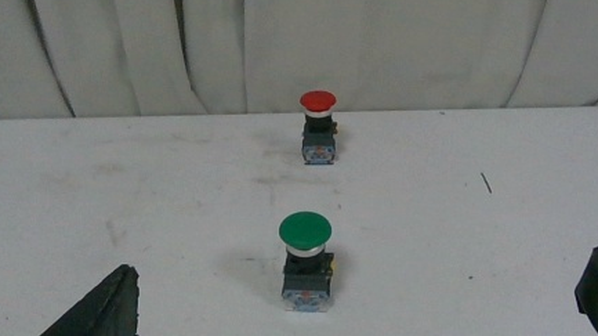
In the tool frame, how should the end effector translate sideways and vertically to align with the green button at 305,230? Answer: left 0.002 m; down 0.183 m
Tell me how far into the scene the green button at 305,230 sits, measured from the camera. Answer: approximately 0.397 m
